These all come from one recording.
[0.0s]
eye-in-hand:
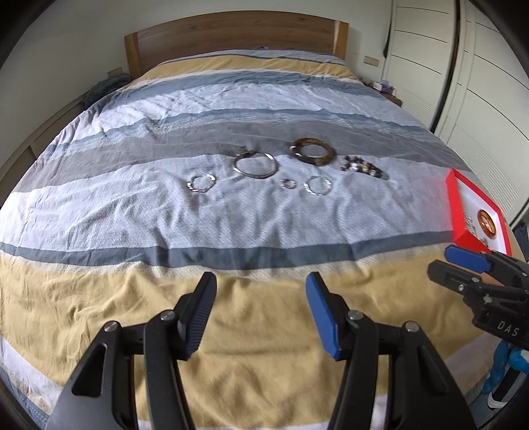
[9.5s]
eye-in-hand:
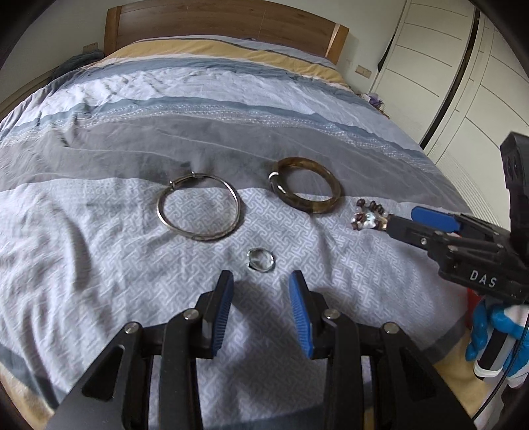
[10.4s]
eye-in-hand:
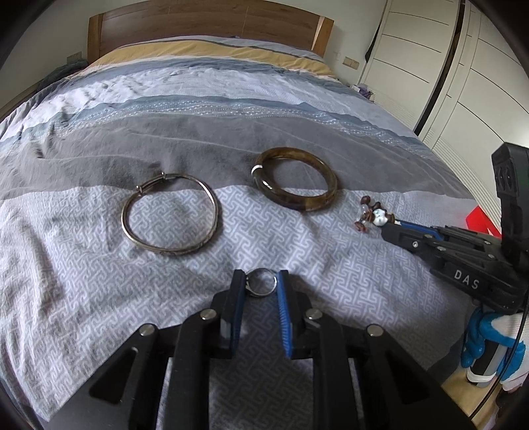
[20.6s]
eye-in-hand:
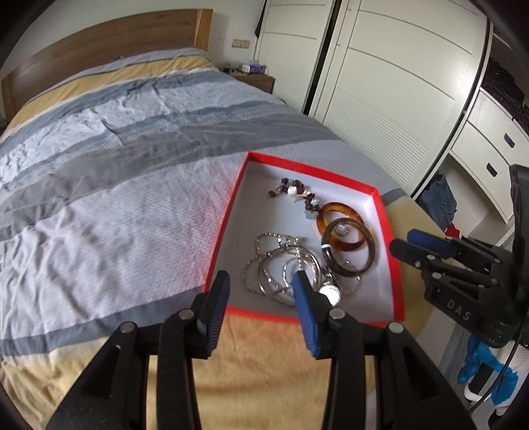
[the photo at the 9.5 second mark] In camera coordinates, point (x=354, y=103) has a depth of 67 cm.
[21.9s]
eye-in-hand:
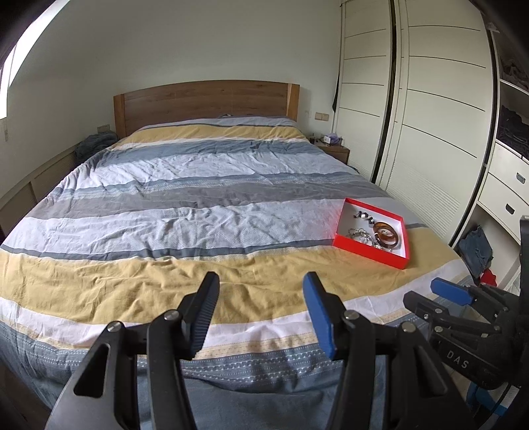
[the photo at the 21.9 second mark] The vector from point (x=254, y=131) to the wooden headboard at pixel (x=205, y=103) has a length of 62 cm.
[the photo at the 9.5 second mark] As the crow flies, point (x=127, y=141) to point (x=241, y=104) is 23 cm.
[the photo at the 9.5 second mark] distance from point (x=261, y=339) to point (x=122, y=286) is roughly 9 cm
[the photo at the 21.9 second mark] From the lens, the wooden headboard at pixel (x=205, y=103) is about 160 cm away.
